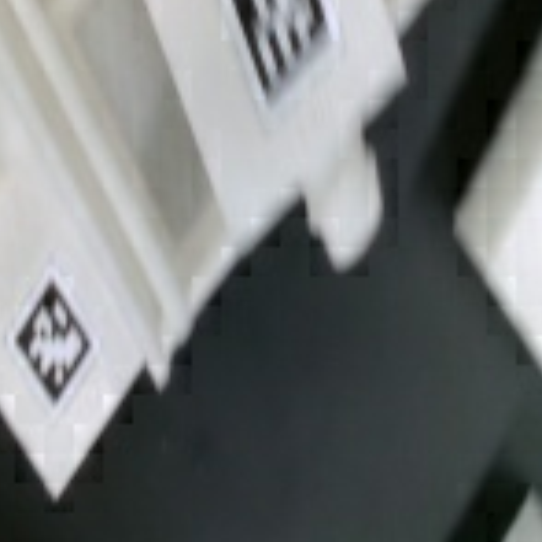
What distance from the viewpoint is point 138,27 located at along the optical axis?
8.13 inches

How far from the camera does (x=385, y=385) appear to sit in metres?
0.24

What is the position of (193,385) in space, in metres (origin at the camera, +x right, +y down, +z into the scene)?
(-0.031, 0.026, 0.236)

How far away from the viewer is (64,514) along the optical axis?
24.3 centimetres

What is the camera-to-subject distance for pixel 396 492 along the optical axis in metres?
0.25

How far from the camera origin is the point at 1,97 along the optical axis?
201 mm

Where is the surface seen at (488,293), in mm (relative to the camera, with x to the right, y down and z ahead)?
(86, 5, 235)

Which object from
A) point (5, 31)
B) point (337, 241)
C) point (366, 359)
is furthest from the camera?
point (366, 359)

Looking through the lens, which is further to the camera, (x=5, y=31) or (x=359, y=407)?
(x=359, y=407)

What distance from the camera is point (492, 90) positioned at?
0.22 m

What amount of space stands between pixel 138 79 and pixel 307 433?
10.5 centimetres

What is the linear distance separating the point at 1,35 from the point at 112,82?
59 mm

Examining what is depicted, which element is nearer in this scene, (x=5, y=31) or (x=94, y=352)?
(x=5, y=31)

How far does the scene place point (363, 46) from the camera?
15.8 cm

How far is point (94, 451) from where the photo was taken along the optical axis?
23.9cm

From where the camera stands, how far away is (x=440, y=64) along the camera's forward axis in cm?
21.7

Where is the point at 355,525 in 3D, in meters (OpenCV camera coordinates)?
(0.036, 0.060, 0.251)

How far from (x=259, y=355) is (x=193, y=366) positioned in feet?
0.09

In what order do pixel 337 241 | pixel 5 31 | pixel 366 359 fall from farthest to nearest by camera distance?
1. pixel 366 359
2. pixel 337 241
3. pixel 5 31

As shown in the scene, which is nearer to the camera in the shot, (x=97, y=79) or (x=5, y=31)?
(x=5, y=31)

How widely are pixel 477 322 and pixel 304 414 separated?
7.2cm

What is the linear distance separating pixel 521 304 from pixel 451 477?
64 mm

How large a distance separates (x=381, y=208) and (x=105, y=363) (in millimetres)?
111
